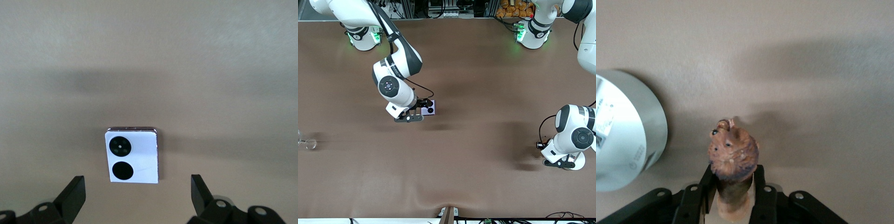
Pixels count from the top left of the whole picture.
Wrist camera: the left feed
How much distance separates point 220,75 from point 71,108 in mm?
209

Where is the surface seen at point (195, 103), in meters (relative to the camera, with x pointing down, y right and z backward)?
(-0.012, 0.060, -0.237)

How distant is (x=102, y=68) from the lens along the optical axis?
239 mm

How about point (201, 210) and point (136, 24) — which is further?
point (136, 24)

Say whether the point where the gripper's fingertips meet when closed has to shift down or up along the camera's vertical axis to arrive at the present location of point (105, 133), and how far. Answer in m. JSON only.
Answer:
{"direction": "up", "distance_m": 0.031}

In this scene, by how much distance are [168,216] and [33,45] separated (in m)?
0.326

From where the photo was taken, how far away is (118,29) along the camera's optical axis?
223mm

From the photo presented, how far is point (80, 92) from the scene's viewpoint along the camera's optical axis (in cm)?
25.2

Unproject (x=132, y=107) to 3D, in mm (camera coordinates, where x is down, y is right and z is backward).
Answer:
(-8, -24, -249)

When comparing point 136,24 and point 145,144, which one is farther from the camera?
point 145,144

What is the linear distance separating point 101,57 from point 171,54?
9.0 cm

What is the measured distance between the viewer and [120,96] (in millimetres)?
247

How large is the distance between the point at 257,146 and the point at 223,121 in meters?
0.060

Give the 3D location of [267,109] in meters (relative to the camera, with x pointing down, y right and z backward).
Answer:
(-0.004, 0.150, -0.228)

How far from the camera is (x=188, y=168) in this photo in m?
0.265

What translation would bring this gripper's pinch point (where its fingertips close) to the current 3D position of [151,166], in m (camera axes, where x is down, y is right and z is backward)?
(0.016, 0.012, -0.090)

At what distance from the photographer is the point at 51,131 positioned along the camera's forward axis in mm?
276

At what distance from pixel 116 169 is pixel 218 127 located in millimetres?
154

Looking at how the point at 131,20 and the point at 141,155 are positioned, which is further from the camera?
the point at 141,155

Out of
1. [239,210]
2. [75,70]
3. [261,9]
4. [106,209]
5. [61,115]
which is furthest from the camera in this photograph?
[106,209]

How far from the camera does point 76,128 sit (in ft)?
0.882

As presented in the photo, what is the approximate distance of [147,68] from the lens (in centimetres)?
23.2

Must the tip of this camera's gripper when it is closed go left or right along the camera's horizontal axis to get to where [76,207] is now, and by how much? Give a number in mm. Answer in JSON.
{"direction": "left", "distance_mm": 43}

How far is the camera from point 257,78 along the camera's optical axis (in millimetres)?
219

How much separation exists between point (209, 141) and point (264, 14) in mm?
164

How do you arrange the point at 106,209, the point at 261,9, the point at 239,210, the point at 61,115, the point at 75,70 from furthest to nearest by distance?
the point at 106,209 > the point at 61,115 > the point at 75,70 > the point at 261,9 > the point at 239,210

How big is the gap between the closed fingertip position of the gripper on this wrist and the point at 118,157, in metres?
0.096
